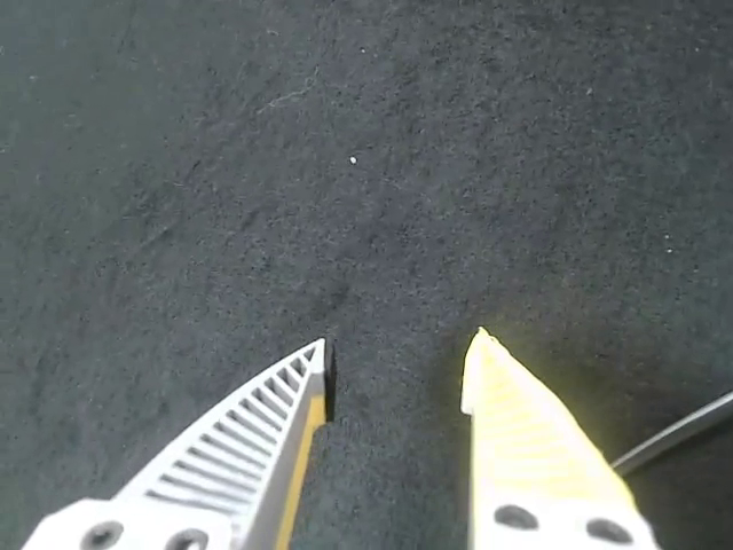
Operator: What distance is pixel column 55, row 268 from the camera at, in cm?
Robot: That's 20.3 cm.
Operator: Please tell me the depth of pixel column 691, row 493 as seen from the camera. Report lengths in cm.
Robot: It's 13.3 cm away.
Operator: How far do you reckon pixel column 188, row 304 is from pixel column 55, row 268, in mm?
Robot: Approximately 62 mm.
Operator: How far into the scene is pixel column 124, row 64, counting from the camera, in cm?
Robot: The depth is 21.7 cm.
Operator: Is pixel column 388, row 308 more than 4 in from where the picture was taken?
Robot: yep
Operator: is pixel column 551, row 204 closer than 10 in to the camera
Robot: yep
